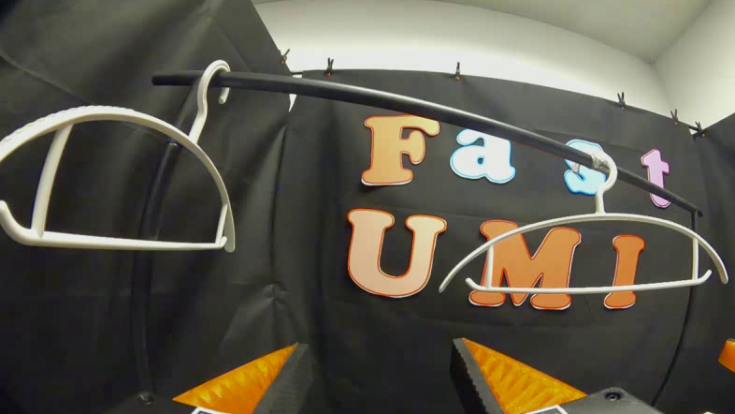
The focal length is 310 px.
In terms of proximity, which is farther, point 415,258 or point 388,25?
point 388,25

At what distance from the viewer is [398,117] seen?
43.24 inches

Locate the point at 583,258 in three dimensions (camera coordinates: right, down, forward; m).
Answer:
(0.733, 0.196, 0.809)

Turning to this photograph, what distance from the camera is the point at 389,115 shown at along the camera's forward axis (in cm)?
111.1

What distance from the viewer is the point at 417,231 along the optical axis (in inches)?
39.32

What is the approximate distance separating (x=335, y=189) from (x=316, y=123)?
32.5cm

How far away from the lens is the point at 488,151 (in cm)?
98.3

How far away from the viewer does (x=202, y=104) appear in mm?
216

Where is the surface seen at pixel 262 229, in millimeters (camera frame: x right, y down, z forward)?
(-380, 93, 1030)

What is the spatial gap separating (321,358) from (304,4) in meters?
2.222

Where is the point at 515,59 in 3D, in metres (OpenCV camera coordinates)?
(0.805, -0.927, 1.313)

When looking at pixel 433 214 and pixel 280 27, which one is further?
pixel 280 27

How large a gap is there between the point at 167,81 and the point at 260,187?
82.5 cm

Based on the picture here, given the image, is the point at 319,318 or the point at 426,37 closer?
the point at 319,318

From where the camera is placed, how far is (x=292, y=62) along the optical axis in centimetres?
126.1

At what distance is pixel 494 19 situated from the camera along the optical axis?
1.378 meters

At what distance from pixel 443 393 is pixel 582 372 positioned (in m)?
0.505

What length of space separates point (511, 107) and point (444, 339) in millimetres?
996

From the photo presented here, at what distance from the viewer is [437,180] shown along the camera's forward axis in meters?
1.021

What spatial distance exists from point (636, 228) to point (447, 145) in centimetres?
84.1

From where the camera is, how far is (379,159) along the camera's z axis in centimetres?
108.4
